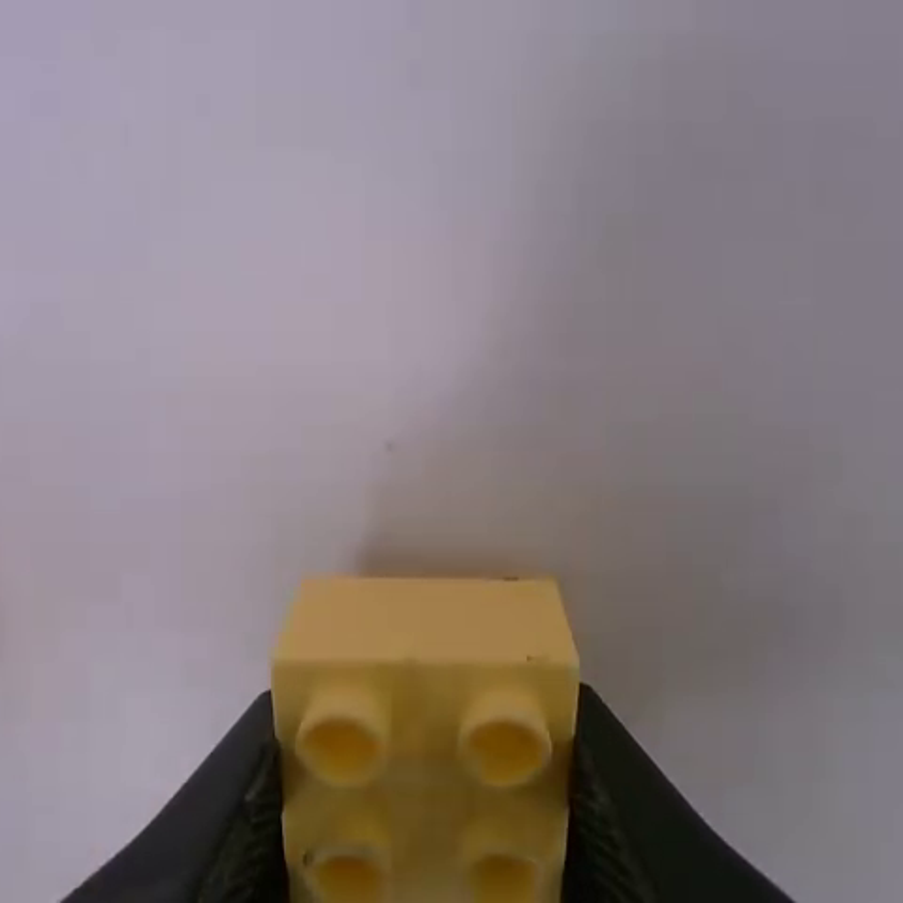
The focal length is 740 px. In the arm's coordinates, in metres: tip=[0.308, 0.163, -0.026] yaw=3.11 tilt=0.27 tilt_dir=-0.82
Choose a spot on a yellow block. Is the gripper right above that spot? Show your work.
Yellow block: pixel (427, 631)
Spot straight below the gripper: (429, 730)
Offset right in the image: about 0.002 m
Offset up in the image: about 0.020 m
Image right, in the arm's axes = (cos(yaw), sin(yaw)) = (cos(3.11), sin(3.11)) = (-1.000, 0.032)
Image up, in the arm's axes = (-sin(yaw), cos(yaw)) = (-0.032, -1.000)
Move = offset right * image right + offset up * image up = 0.002 * (-1.000, 0.032) + 0.020 * (-0.032, -1.000) = (-0.003, -0.020) m
Goal = tip + move = (0.308, 0.163) + (-0.003, -0.020) = (0.305, 0.143) m
Distance to move = sqrt((-0.003)^2 + (-0.020)^2) = 0.02022 m
Lined up (within 0.02 m)? 0.02022 >= 0.02, so no
